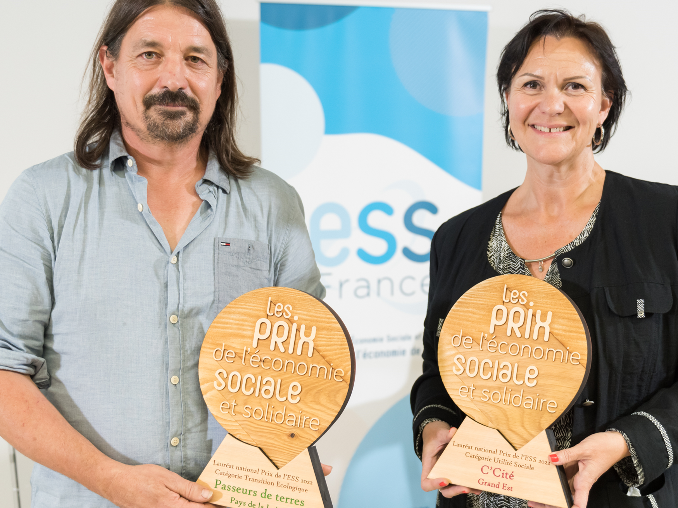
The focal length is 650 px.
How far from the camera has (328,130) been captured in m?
2.69

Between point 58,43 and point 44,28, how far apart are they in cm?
7

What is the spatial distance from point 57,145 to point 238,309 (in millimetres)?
1864

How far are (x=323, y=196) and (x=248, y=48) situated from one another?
77cm

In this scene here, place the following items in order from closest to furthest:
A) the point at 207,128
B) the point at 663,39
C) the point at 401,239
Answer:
1. the point at 207,128
2. the point at 401,239
3. the point at 663,39

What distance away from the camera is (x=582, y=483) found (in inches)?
44.5

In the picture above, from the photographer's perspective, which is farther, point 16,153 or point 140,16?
point 16,153

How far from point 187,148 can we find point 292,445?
0.67 m

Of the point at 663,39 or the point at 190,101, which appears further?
the point at 663,39

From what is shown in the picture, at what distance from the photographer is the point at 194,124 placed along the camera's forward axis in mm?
1396

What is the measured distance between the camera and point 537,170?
1.45m

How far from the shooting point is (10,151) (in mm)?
2762

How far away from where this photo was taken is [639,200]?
1.36m

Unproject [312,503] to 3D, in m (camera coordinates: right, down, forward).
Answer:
(-0.05, 0.47, 1.23)

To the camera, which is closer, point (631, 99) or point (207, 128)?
point (207, 128)

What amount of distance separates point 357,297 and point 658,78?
2.06 m

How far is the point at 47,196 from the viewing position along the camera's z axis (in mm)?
1384

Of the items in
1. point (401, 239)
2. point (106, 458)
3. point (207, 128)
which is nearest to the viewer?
point (106, 458)

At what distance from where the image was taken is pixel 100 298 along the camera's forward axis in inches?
53.2

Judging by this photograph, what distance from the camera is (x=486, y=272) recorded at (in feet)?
4.63

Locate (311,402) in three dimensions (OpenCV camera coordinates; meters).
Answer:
(-0.05, 0.29, 1.27)

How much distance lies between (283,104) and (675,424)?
194 centimetres

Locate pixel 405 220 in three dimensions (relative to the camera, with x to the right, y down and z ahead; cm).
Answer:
(29, -14, 276)
